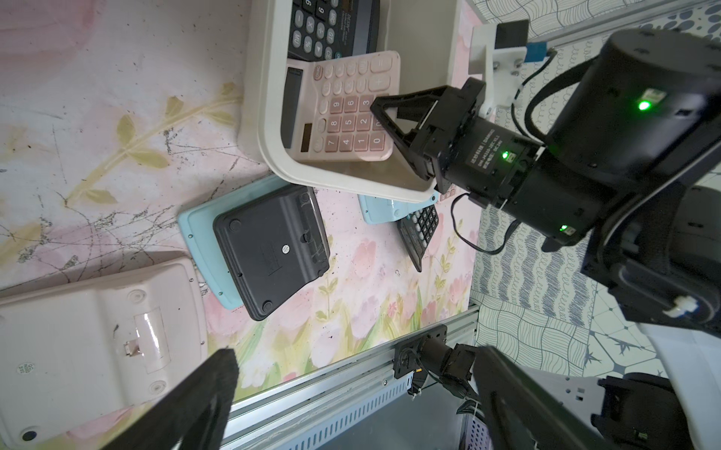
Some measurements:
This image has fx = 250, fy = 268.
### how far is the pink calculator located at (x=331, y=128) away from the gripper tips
248 millimetres

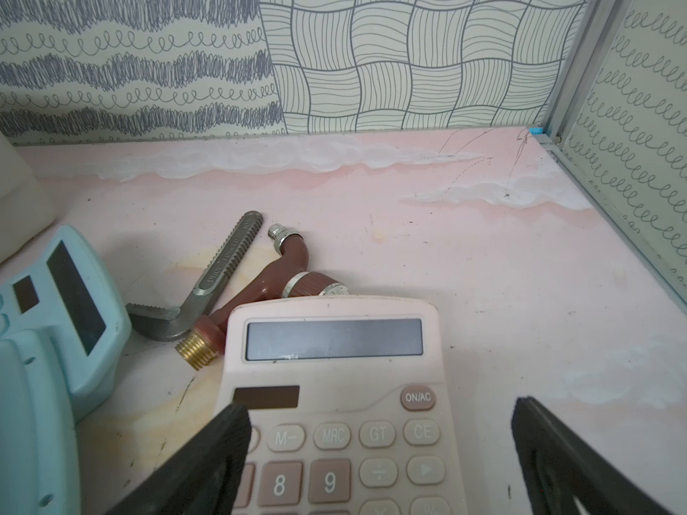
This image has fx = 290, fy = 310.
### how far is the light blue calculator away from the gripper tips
212 millimetres

